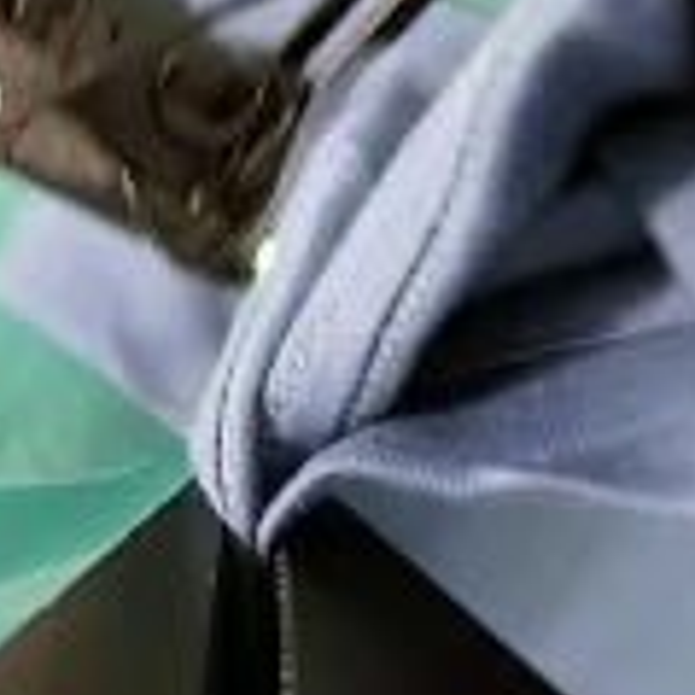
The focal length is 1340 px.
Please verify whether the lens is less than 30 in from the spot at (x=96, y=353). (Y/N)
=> Y
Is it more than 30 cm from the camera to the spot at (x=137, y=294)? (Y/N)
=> Y
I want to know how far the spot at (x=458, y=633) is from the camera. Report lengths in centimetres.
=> 12.4
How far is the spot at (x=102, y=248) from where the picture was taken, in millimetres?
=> 555
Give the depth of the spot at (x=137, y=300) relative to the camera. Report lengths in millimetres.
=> 543
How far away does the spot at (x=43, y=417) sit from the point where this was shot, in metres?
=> 0.568
